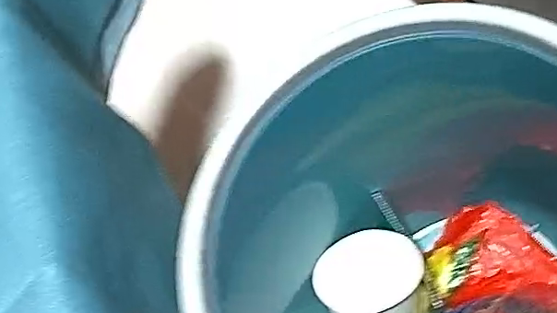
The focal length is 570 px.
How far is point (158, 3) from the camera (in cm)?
103.8
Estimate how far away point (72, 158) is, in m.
0.285
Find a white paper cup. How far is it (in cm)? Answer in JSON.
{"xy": [373, 287], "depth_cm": 35.8}
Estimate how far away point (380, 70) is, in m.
0.300
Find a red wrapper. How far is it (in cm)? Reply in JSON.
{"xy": [502, 255], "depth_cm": 37.3}
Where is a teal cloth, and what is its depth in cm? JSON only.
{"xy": [36, 177], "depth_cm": 25.9}
